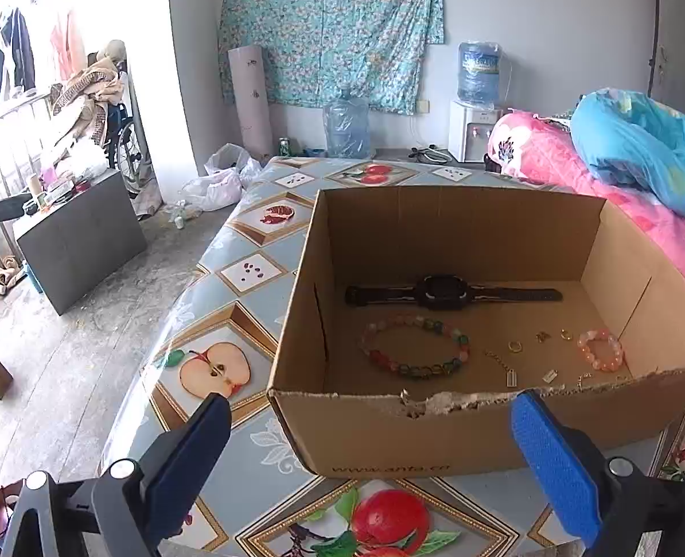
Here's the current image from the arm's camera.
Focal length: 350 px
1. At which pixel can you see the grey cabinet, and how far away, in cm? It may not be in the frame, in which case answer "none".
(78,232), 115.7 cm
2. Give the depth of the open cardboard box at pixel (428,439) relative to the camera. [cm]
It may not be in the frame, in which case answer "none".
16.7
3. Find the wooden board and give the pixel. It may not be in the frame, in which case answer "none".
none
